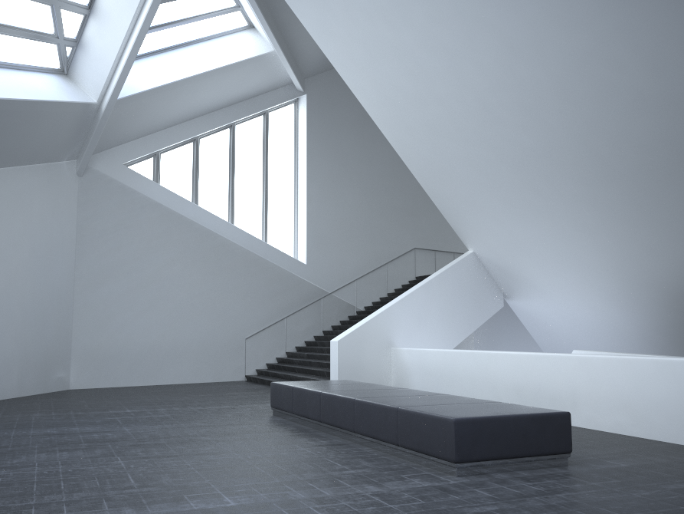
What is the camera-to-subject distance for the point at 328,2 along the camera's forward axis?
43.3ft

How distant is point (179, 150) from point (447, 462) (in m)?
15.9

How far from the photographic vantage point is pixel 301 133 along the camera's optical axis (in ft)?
76.5

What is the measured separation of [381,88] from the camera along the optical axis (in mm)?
14666

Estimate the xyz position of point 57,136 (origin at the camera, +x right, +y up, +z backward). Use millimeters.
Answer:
(-6750, 2840, -15962)

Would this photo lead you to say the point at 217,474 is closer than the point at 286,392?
Yes

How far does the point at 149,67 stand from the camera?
58.8ft

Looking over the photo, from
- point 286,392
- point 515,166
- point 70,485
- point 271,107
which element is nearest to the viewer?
point 70,485

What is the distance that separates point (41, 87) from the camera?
14661 mm

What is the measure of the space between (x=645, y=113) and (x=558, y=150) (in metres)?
2.36

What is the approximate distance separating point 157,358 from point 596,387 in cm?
1260

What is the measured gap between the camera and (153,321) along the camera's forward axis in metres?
18.9

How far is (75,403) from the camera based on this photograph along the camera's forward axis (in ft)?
45.6

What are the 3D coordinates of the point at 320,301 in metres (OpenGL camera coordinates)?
(-0.72, -1.51, -22.83)

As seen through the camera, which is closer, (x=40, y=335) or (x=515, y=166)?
(x=515, y=166)

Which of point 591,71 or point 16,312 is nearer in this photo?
point 591,71

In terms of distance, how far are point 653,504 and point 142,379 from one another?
15.3 meters

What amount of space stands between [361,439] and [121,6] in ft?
36.4

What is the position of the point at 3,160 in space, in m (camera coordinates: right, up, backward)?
(-7.40, 2.10, -14.72)

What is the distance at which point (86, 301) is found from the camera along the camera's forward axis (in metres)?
17.8

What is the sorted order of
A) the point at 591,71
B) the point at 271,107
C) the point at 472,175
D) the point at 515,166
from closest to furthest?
1. the point at 591,71
2. the point at 515,166
3. the point at 472,175
4. the point at 271,107

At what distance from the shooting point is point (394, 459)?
764 centimetres

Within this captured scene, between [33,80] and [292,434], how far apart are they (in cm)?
1013
